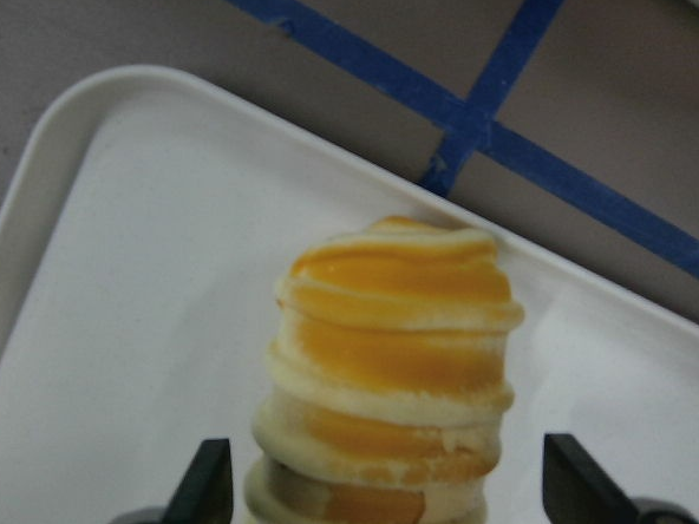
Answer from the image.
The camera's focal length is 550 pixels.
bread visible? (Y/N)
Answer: Y
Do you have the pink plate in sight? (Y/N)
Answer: N
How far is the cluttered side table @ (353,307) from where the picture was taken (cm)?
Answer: no cluttered side table in this image
